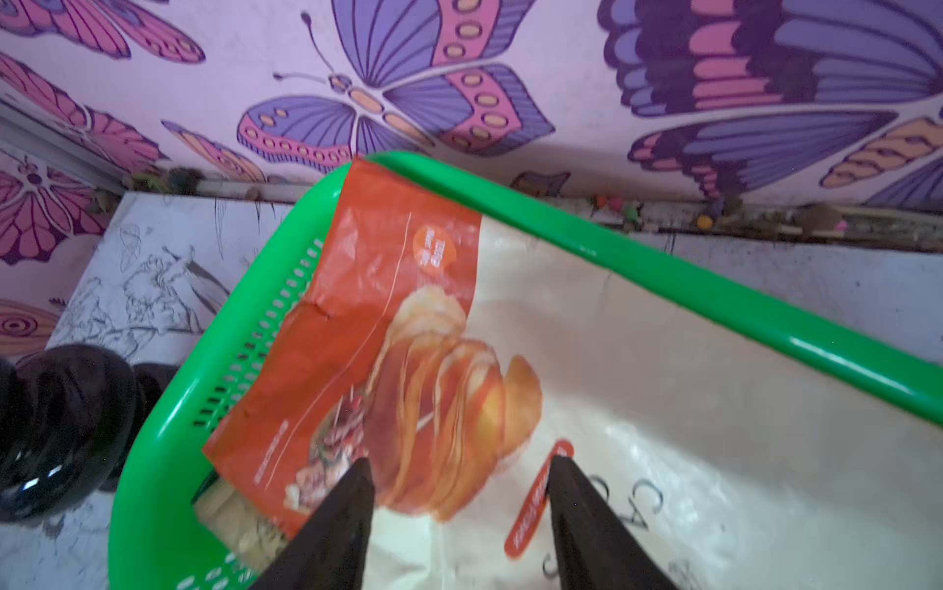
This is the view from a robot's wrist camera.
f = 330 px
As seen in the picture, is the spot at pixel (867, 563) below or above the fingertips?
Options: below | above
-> below
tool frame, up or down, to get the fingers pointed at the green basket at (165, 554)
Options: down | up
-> down
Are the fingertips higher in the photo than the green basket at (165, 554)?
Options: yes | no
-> yes
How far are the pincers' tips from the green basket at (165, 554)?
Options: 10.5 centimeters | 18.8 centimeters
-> 18.8 centimeters
